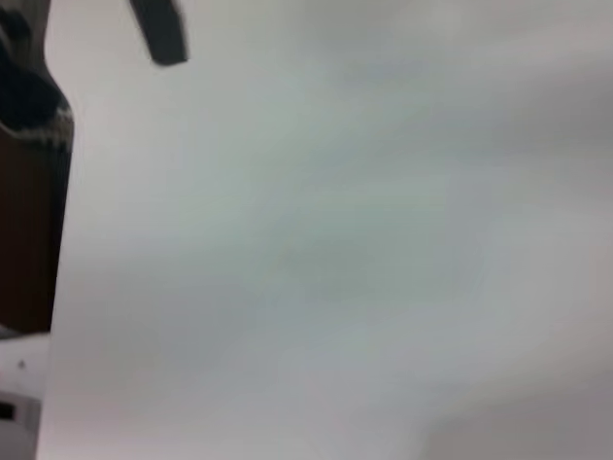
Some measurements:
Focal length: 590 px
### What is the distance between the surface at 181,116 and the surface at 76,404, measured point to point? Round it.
Around 0.14m.

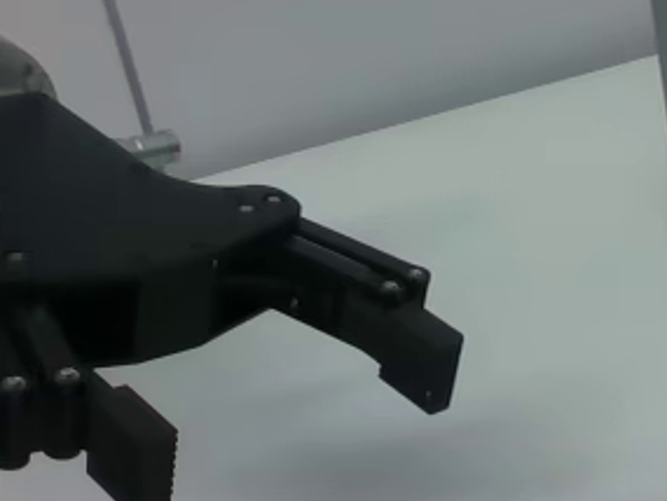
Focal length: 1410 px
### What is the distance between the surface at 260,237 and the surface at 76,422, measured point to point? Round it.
Around 0.08m.

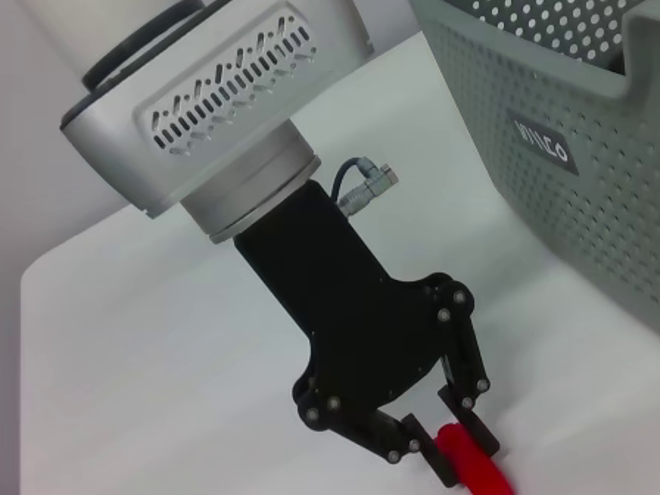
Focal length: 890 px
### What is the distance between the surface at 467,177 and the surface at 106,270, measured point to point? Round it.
Around 0.32m.

